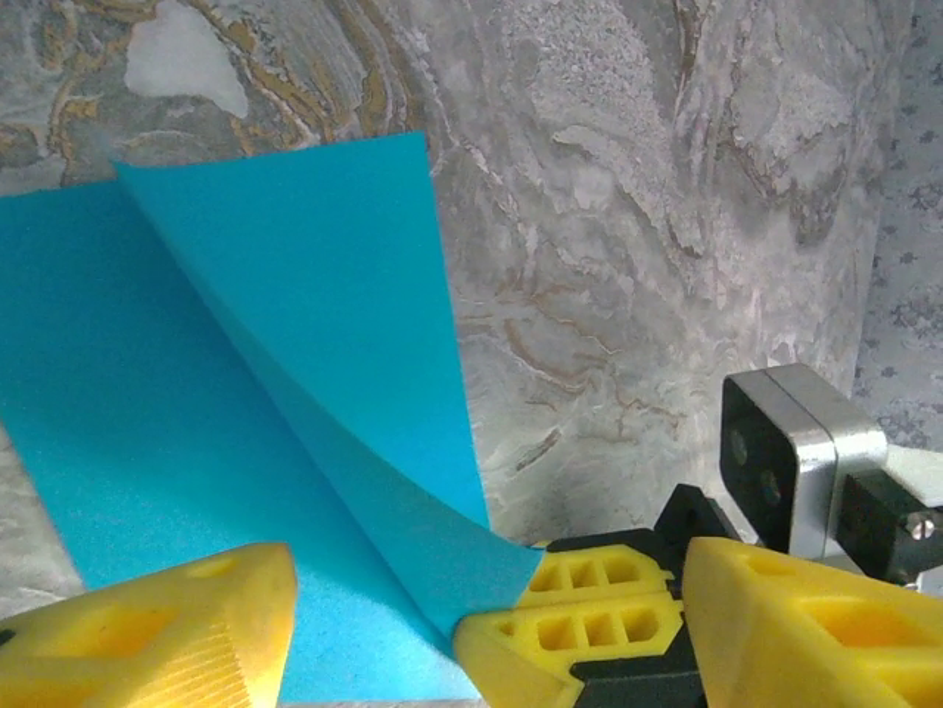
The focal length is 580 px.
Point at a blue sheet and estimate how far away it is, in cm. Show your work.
Position in the image: (243, 384)
Endpoints: (45, 502), (460, 384)
Span in the image = √((460 - 45)² + (502 - 384)²) = 431 px
Actual span ≈ 9.8 cm
Depth = focal length × actual span / span in the image = 580 × 9.8 / 431 = 13.2 cm
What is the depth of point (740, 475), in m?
0.17
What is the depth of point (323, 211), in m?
0.13
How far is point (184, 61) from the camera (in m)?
0.10
